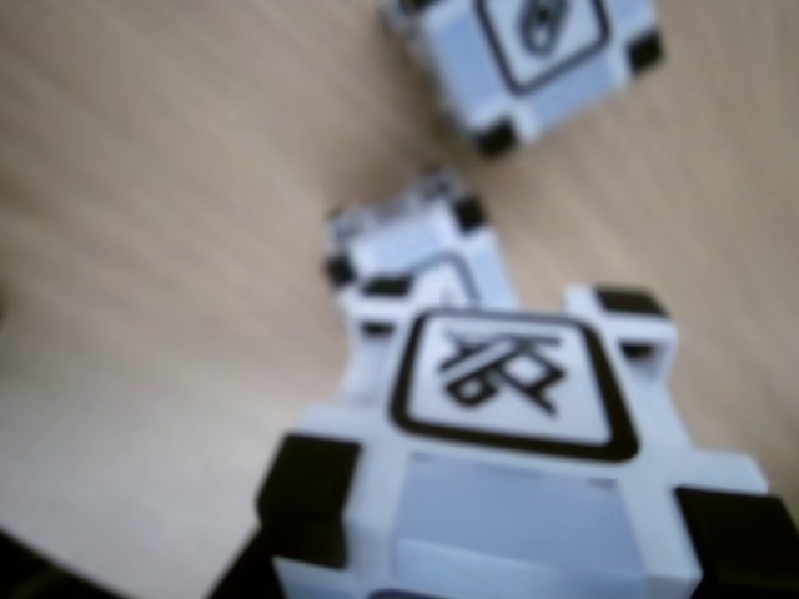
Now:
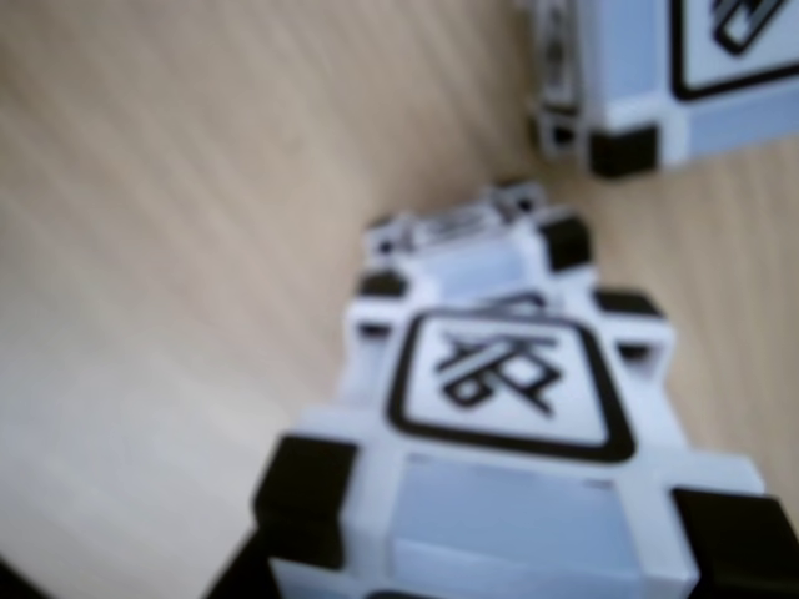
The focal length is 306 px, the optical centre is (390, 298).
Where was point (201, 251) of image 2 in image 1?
[265, 254]
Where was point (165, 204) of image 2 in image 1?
[235, 223]
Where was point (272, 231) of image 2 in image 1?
[310, 225]
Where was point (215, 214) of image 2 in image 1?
[268, 222]
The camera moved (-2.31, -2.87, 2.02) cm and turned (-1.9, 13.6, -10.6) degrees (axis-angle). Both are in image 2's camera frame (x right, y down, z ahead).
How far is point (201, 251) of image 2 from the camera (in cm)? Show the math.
Match in image 1: (265, 254)
Lens distortion: small
Corrected for the turn = (265, 254) rotated by (1.9, -13.6, 10.6) degrees = (182, 204)
Disparity in y = 204 - 251 = -47 px
Pixels from centre = 204 - 298 = -94 px
Depth = (focal length * move down - pixels from centre * move ahead) / disparity = (306 * (-2.87) - (-94) * 2.02) / (-47) = (-878.22 - (-189.88)) / (-47) = -688.34 / (-47) = 14.6 cm
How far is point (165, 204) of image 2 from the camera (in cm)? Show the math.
Match in image 1: (235, 223)
Lens distortion: small
Corrected for the turn = (235, 223) rotated by (1.9, -13.6, 10.6) degrees = (149, 159)
Disparity in y = 159 - 204 = -45 px
Pixels from centre = 159 - 298 = -139 px
Depth = (focal length * move down - pixels from centre * move ahead) / disparity = (306 * (-2.87) - (-139) * 2.02) / (-45) = (-878.22 - (-280.78)) / (-45) = -597.44 / (-45) = 13.3 cm
